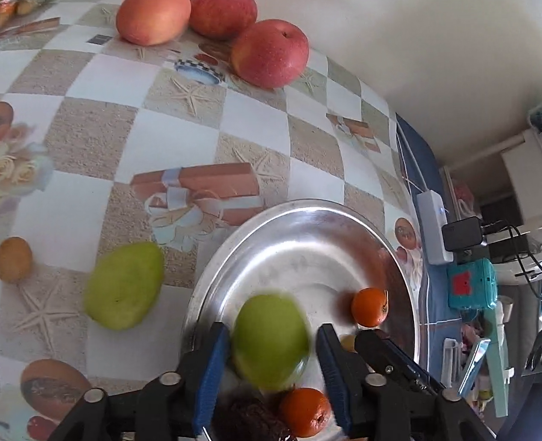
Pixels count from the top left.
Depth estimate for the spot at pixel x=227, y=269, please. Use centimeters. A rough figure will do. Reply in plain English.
Its depth is about 15 cm.
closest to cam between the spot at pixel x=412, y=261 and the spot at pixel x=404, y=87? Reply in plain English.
The spot at pixel x=412, y=261 is nearer the lens.
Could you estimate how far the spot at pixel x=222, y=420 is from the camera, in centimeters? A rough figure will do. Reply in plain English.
I'd estimate 13 cm.
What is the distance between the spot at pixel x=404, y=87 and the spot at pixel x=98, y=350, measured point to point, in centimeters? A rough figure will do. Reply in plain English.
Roughly 55 cm.
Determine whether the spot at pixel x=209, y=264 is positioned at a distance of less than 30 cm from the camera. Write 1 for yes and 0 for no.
1
